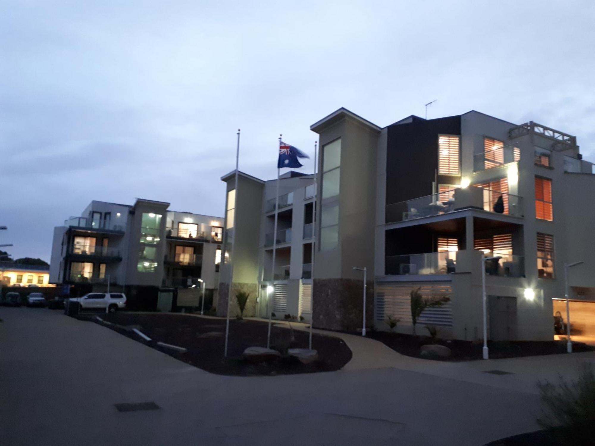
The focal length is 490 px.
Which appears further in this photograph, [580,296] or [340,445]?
[580,296]

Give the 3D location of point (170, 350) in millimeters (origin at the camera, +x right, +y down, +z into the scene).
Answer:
(-3965, 4002, 15375)

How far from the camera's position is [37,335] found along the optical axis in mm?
19688

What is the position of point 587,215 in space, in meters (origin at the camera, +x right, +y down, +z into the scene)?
(14.48, -0.38, 24.48)

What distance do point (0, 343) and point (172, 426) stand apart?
497 inches

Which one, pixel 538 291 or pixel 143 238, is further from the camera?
pixel 143 238

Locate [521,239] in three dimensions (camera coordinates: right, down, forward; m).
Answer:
(10.20, 0.75, 22.30)

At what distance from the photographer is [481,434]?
7.08 m

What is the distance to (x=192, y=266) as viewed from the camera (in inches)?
2090

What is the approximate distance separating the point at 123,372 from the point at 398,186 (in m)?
17.8

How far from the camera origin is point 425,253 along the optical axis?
22.9m

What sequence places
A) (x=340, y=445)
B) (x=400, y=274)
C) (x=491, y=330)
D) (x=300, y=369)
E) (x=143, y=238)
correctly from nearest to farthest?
(x=340, y=445)
(x=300, y=369)
(x=491, y=330)
(x=400, y=274)
(x=143, y=238)

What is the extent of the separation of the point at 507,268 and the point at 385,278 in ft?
19.4

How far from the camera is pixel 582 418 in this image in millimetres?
5422

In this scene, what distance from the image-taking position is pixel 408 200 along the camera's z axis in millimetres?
24812

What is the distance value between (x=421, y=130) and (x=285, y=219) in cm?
1299

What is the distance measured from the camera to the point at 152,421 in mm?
7258

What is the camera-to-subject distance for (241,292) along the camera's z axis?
33.6 meters

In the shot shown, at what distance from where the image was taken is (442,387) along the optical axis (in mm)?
10547

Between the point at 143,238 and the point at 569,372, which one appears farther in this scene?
the point at 143,238

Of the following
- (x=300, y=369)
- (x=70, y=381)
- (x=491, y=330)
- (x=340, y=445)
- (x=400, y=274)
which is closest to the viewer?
(x=340, y=445)

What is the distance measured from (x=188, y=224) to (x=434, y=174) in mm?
35700

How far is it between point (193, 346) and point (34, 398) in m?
8.28
